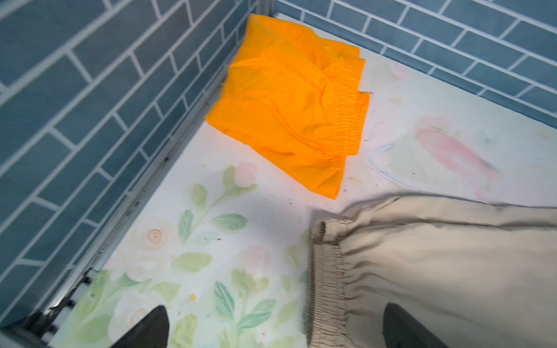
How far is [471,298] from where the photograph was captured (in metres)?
0.338

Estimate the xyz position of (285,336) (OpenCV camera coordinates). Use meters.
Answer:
(0.010, 0.202, 0.280)

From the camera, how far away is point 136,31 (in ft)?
0.936

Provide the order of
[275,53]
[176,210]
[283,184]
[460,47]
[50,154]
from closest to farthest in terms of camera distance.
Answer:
1. [50,154]
2. [176,210]
3. [283,184]
4. [275,53]
5. [460,47]

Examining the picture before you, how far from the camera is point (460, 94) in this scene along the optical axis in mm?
529

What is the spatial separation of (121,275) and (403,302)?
1.303 feet

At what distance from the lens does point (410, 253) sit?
349mm

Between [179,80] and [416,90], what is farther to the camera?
[416,90]

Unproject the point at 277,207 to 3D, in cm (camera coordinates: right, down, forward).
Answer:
(-0.3, 5.2, 35.1)

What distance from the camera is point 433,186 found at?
0.411 m

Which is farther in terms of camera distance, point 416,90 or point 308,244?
point 416,90

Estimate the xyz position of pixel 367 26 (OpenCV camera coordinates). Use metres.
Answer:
(0.203, -0.314, 0.522)

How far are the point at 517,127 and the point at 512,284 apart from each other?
345mm

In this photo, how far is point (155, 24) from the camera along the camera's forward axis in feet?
1.012

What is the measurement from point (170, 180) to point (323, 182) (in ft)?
0.809

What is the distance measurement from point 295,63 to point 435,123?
0.326 meters

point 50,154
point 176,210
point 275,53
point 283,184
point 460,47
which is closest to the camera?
point 50,154

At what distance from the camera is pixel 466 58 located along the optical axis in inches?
19.61

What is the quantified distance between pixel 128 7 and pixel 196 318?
1.194 feet

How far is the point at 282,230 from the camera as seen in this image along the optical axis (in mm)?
337

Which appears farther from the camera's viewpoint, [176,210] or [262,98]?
[262,98]

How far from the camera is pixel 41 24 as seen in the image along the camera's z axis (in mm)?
196

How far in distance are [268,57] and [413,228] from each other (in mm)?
376
